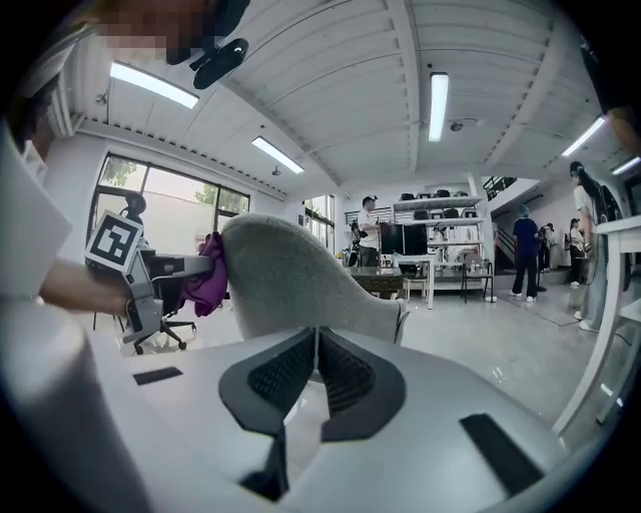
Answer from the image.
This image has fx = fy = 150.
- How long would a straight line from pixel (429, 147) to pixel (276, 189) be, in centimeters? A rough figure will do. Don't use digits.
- Four hundred ten centimetres
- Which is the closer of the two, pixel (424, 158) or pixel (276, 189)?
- Pixel (424, 158)
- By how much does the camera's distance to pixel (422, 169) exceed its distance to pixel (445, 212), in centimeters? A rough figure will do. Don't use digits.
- Forty-eight centimetres
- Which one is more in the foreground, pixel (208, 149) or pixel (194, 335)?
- Pixel (194, 335)
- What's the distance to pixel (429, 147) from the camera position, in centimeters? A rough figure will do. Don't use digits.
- Two hundred twenty-seven centimetres
